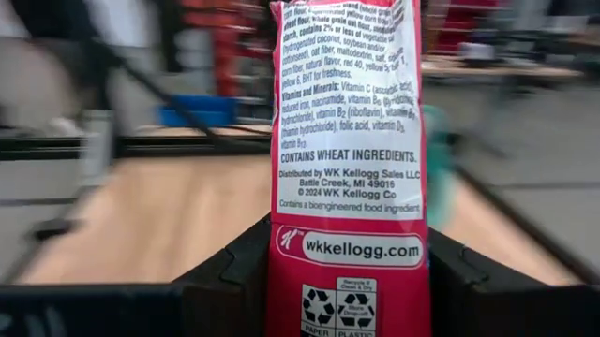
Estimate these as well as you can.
The spot at pixel (531, 130) lies at roughly 3.21 m from the camera.
Taking the spot at pixel (418, 309) as the reference, the spot at pixel (570, 181) is farther away by 2.25 m.
The spot at pixel (525, 179) has a depth from the camera of 2.32 m.
Of the spot at pixel (464, 117) and the spot at pixel (531, 248), nearest the camera position is the spot at pixel (531, 248).
From the lens, the spot at pixel (574, 231) is about 1.79 m away.
The spot at pixel (418, 309) lies at a distance from the spot at pixel (464, 117) of about 3.95 m.
